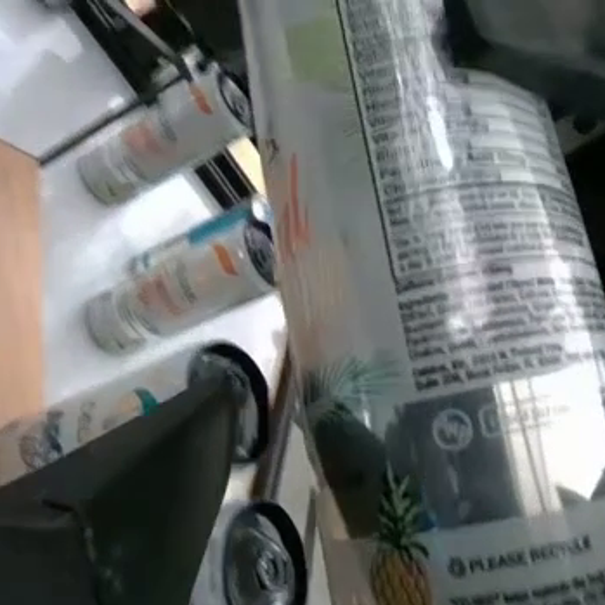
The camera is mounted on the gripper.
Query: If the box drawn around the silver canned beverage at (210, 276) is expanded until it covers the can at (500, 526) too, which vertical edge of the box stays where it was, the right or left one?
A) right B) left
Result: B) left
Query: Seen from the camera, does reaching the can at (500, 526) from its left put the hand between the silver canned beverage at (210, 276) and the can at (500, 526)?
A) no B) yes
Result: B) yes
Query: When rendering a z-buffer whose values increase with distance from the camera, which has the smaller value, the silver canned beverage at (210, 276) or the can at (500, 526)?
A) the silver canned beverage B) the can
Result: B) the can
